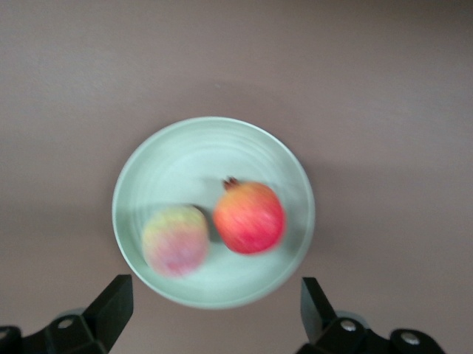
> Where along the depth axis is the paler fruit at (174, 241), counting from the camera?
A. 130.4 cm
B. 28.6 cm
C. 278.3 cm
D. 61.1 cm
B
> Estimate how far from the lens the pomegranate at (248, 213) is.
A. 17.1 cm
B. 28.0 cm
B
> need width of the green plate at (179, 166)
A. 15.2 cm
B. 22.9 cm
C. 10.0 cm
B
